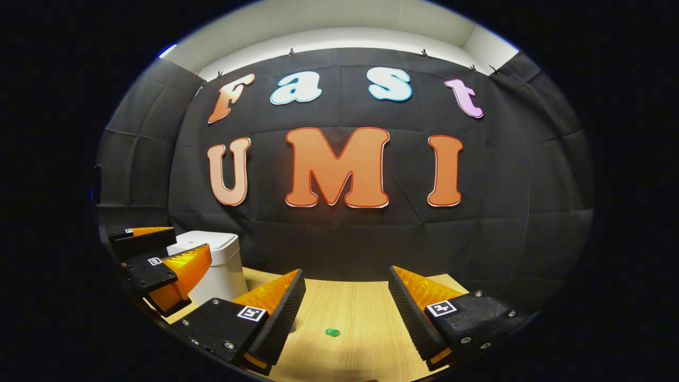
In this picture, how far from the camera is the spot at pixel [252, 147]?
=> ~57.6 cm
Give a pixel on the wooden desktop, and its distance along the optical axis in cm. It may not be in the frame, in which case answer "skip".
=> [366, 313], 40.5 cm
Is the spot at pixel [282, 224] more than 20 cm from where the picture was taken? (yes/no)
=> Yes
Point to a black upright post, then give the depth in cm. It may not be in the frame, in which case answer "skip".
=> skip
